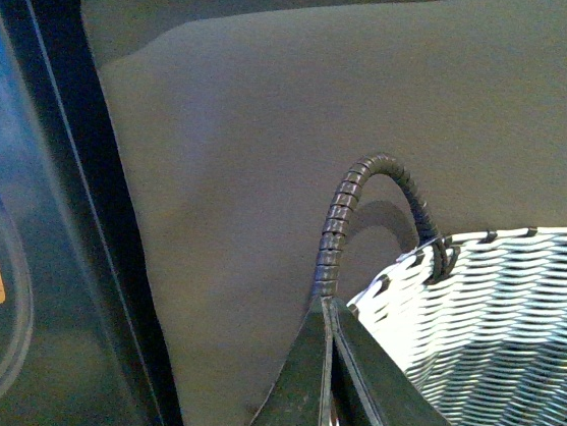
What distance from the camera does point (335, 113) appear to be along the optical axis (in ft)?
0.836

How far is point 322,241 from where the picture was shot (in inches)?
7.06

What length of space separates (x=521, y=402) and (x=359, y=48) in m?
0.369

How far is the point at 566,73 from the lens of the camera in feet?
0.806

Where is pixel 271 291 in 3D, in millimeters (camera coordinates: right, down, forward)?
(-10, 63, 326)

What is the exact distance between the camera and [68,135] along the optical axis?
0.259 meters

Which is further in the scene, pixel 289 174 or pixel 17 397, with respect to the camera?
pixel 17 397

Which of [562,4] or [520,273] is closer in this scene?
[562,4]

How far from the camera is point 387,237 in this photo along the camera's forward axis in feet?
0.996

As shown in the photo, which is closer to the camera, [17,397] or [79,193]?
[79,193]

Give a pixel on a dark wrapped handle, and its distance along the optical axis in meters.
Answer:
[340,212], 0.181 meters

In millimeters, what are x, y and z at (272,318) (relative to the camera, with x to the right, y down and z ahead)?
(-9, 88, 339)

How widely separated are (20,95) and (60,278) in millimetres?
135

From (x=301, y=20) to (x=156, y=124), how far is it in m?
0.109

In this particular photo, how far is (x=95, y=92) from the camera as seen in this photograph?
0.267 meters

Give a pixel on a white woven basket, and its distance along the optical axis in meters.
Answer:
[507, 311], 0.328 meters

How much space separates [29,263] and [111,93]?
5.59 inches

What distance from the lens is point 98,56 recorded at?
240 millimetres

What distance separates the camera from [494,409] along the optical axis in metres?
0.397
